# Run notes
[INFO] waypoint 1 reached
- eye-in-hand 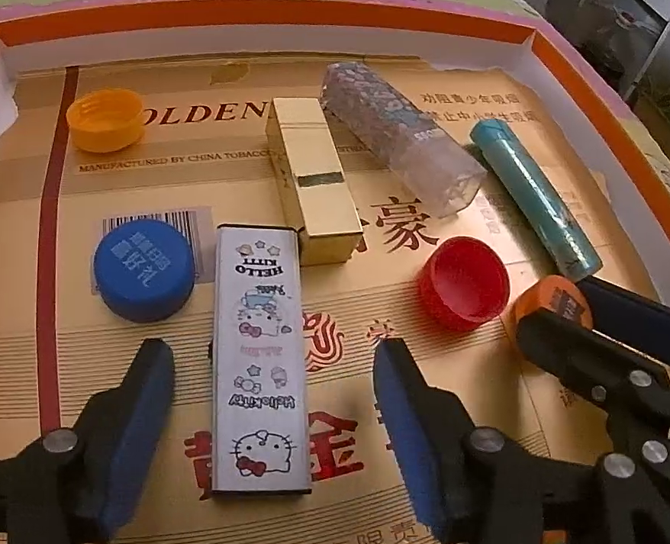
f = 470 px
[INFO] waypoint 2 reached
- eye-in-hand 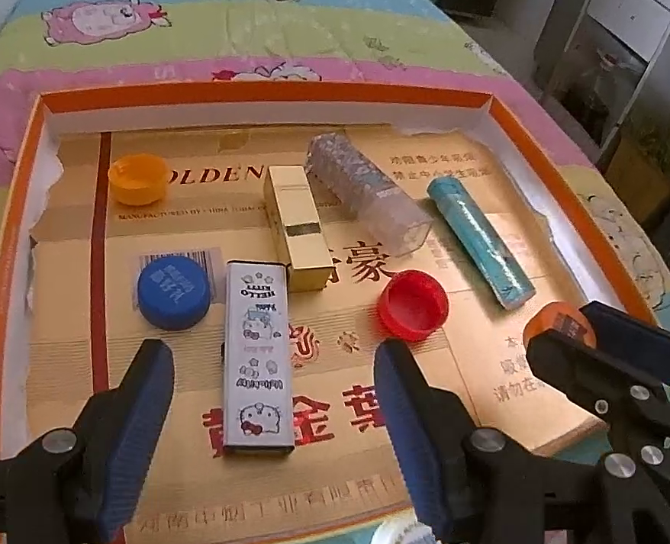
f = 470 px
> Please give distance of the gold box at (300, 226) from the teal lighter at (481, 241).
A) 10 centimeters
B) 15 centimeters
A
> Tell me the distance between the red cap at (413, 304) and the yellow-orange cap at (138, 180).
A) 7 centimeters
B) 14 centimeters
B
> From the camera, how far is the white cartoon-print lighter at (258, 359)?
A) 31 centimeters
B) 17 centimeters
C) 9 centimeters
B
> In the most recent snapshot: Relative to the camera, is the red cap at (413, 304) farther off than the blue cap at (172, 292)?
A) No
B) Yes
B
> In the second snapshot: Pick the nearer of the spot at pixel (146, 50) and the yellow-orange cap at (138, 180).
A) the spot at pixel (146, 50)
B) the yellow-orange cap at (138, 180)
B
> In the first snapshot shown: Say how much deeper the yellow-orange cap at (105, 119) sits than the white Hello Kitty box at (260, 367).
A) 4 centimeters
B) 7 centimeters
A
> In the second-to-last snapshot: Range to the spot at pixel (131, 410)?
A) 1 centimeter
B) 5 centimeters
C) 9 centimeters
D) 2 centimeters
C
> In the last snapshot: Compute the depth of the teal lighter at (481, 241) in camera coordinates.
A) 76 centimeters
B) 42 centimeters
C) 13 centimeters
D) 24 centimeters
D
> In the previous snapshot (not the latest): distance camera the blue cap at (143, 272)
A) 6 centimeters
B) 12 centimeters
B
